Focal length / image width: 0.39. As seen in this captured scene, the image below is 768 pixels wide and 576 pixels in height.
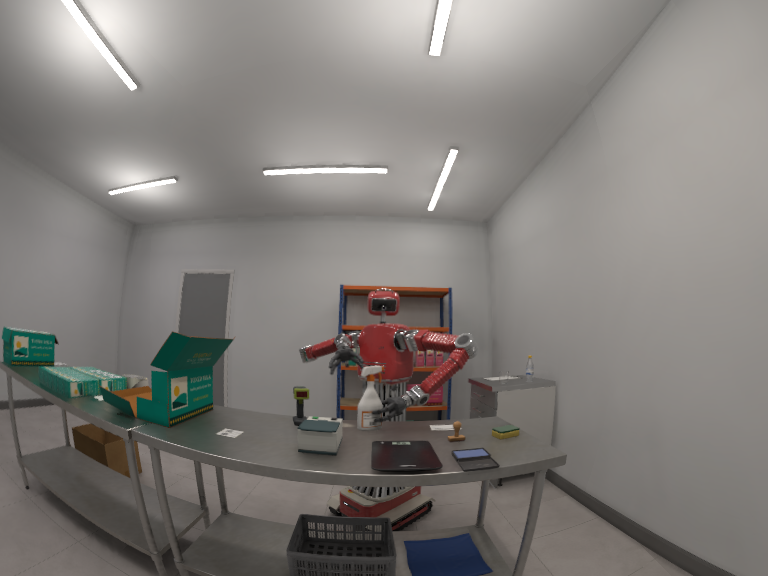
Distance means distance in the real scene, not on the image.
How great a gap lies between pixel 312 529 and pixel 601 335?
1.985 metres

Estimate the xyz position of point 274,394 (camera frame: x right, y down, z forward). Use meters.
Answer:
(-1.343, 1.306, 3.336)

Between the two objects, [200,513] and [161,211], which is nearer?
[200,513]

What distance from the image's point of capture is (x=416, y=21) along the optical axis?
3.706 feet

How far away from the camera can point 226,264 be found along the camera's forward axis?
3.610 meters

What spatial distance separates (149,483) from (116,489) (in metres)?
0.614

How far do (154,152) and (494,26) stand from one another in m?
2.949

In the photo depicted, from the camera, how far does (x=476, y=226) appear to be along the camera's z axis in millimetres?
3807

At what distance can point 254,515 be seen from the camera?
1402mm

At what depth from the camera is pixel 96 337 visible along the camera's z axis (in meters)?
2.862

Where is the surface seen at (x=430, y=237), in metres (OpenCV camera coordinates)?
(0.595, -0.647, 3.755)

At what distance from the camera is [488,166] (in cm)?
252.0

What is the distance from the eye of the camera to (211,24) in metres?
0.991

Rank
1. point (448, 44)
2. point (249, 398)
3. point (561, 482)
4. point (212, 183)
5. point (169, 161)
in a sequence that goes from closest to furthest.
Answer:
point (448, 44)
point (561, 482)
point (169, 161)
point (212, 183)
point (249, 398)

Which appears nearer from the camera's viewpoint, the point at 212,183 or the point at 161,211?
the point at 212,183

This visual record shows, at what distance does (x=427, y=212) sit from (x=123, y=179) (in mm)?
3788

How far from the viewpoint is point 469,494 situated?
1.838 meters

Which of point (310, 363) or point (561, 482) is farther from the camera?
point (310, 363)

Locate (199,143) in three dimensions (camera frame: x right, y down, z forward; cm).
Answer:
(-163.1, -127.7, 207.3)

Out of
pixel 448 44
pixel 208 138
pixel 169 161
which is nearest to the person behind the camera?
pixel 448 44

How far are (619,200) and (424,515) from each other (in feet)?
7.809

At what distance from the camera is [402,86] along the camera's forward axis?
164.3cm

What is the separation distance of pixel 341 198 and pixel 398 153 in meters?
1.077
